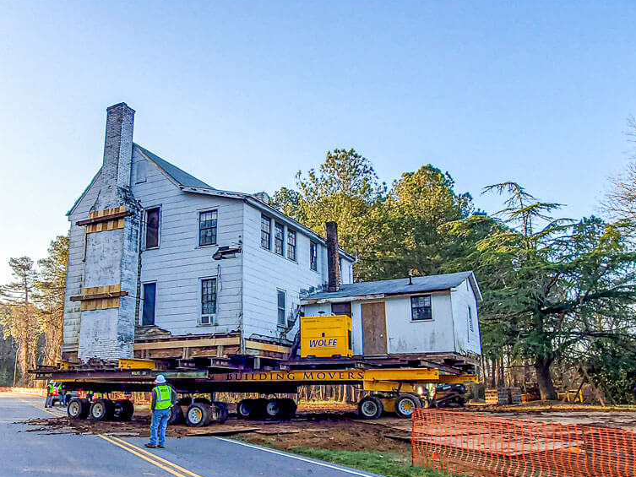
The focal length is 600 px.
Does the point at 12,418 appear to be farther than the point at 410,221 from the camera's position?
No

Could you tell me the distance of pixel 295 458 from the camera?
12.1m

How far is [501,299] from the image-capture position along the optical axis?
33771 mm

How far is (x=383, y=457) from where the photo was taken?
12341mm

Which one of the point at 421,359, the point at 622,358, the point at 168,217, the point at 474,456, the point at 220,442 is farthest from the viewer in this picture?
the point at 622,358

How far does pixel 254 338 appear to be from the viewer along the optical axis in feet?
71.8

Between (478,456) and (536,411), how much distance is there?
1283 centimetres

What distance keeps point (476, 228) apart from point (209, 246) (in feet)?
80.0

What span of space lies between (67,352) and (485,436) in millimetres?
16745

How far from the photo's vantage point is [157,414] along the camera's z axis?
13491mm

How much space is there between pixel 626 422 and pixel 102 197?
811 inches

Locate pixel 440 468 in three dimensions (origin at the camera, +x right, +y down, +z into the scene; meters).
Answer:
(2.27, 4.26, 11.03)

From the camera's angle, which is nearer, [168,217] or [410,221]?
[168,217]

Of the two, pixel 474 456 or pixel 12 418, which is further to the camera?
pixel 12 418

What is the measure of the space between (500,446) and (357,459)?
3.37 meters

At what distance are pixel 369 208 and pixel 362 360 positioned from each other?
2798 centimetres

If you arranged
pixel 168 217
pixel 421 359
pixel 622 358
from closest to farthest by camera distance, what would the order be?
1. pixel 421 359
2. pixel 168 217
3. pixel 622 358

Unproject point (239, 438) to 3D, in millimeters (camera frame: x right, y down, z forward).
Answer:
(-2039, 5213, 15687)

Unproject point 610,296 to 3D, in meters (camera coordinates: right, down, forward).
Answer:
(16.00, 3.19, 32.28)

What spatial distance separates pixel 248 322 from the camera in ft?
70.7

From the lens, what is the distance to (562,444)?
41.5ft

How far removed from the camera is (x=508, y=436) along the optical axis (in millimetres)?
14144

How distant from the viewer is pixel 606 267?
106 ft
